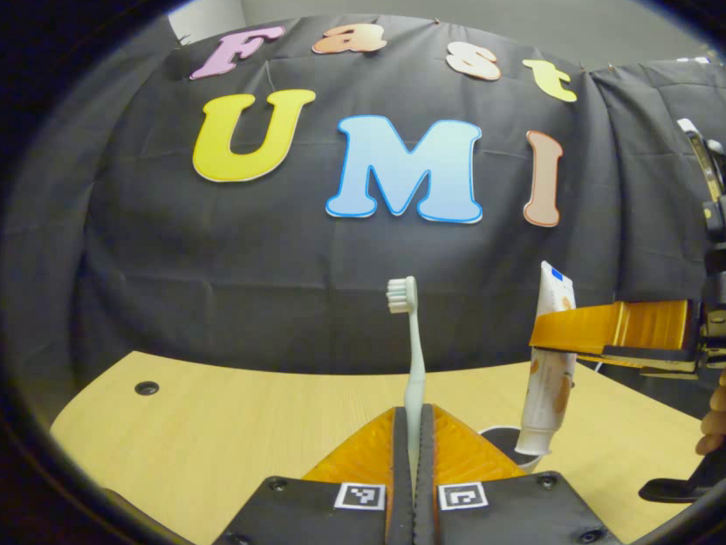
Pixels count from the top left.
How far from the camera would you say the light wood-grain bench @ (221, 432) is in centimeters? 36.1 centimeters.
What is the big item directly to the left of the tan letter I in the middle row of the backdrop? It is a large blue letter M.
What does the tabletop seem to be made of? Light-colored wood or wood laminate
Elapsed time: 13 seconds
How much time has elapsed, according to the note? The elapsed time is 13 seconds.
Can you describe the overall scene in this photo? A wide-angle view shows a light wooden table in front of a dark cloth backdrop decorated with colorful letters. A gripper at the bottom holds a pale toothbrush upright, while another gripper on the right holds a tube. A cup sits on the table near the tube.
Find the distance between the creased black cloth wall @ (202, 249) and the camera. I need it in centimeters. 67.4 centimeters.
